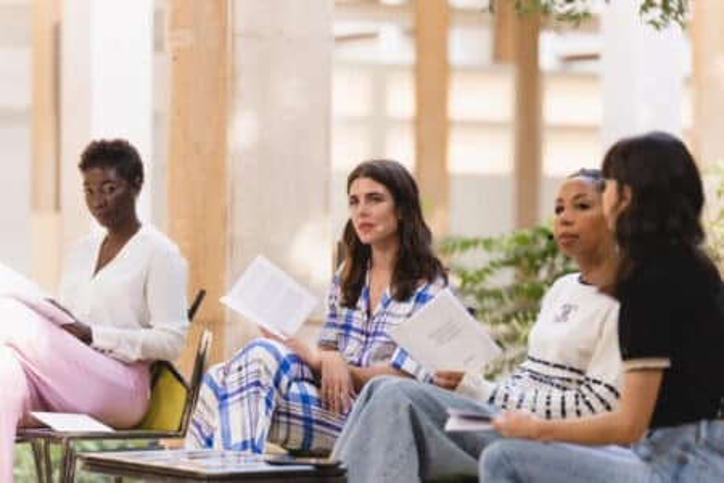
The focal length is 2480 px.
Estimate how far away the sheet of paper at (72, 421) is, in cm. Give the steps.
Edge pixels: (30, 412), (114, 431)
Actual size ≈ 27.3 cm
Size in pixels = √((114 - 30)² + (431 - 412)²) = 86 px
Distance from the camera = focal length · actual size / size in pixels = 2480 · 27.3 / 86 = 787.3 cm
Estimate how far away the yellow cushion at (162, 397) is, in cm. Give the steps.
Edge pixels: (171, 363), (152, 431)
Actual size ≈ 24.3 cm
Size in pixels = √((171 - 152)² + (431 - 363)²) = 71 px
Distance from the camera = focal length · actual size / size in pixels = 2480 · 24.3 / 71 = 848.8 cm
